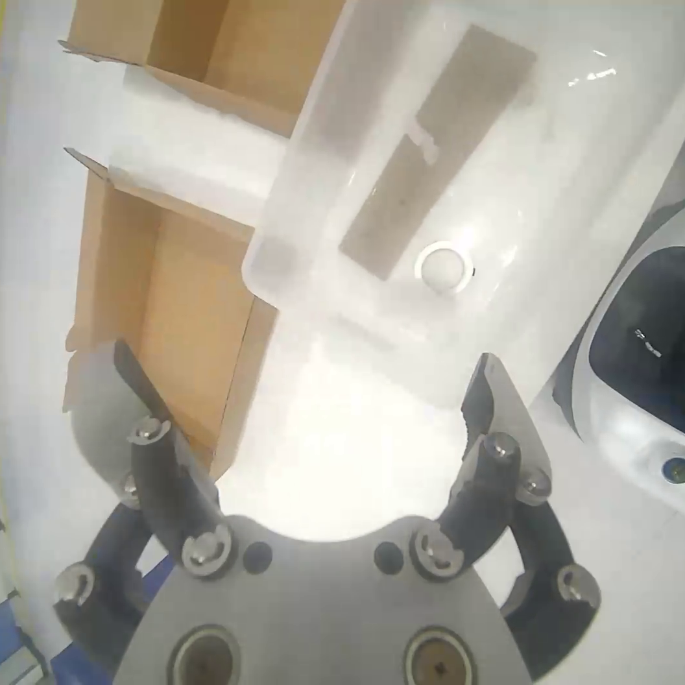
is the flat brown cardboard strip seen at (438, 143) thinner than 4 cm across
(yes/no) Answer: no
